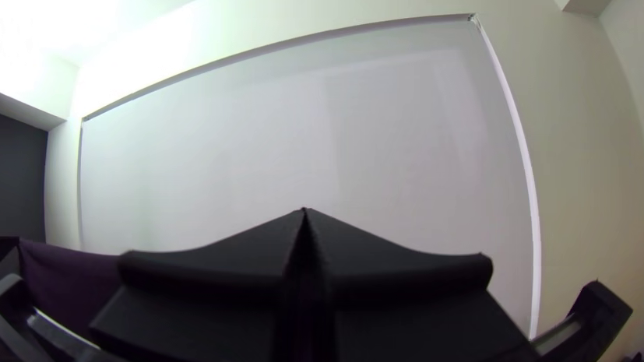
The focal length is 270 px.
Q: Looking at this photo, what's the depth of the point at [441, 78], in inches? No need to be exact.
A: Close to 28in.
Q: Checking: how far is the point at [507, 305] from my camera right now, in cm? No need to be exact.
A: I'd estimate 65cm.
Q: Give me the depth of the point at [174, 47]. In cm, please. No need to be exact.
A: The depth is 86cm.
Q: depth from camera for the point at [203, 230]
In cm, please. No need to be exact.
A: Approximately 80cm.
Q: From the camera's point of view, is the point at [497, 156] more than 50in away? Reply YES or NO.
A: NO
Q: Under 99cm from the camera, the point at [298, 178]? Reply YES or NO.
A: YES
